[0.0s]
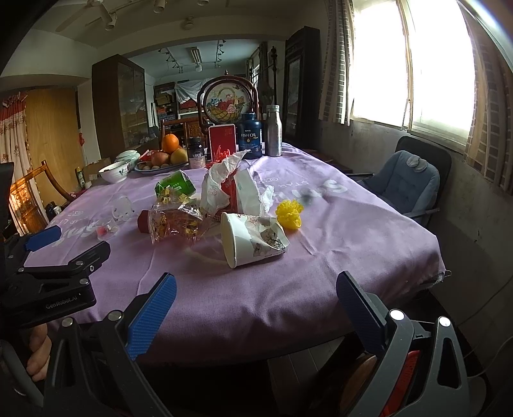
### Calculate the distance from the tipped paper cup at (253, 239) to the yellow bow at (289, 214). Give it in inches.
Straight line: 3.4 inches.

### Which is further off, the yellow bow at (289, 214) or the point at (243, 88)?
The point at (243, 88) is more distant.

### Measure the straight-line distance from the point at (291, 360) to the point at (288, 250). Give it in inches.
~31.0 inches

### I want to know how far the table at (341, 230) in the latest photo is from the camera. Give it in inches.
Roughly 12.4 inches from the viewpoint.

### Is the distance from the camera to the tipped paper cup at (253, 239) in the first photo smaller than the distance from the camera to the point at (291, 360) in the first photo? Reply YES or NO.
YES

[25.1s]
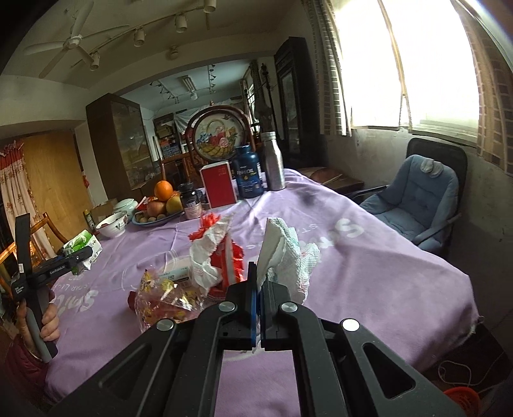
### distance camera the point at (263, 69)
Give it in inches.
The depth is 81.1 inches.

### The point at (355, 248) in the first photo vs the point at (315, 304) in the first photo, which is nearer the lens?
Pretty sure it's the point at (315, 304) in the first photo.

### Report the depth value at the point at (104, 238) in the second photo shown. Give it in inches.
Depth: 24.3 inches.

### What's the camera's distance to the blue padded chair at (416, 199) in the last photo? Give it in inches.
30.0 inches from the camera.

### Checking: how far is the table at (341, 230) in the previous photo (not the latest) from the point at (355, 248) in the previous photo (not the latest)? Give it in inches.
Around 2.2 inches, point to point.

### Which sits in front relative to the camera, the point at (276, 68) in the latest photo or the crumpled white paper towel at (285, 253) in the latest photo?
The crumpled white paper towel at (285, 253) in the latest photo is in front.

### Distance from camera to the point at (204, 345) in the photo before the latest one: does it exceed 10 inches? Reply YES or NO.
NO

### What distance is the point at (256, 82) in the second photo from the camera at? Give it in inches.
Roughly 117.3 inches.

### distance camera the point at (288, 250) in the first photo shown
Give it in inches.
I'd estimate 10.9 inches.

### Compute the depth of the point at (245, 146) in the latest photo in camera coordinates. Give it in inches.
The point at (245, 146) in the latest photo sits about 25.2 inches away.

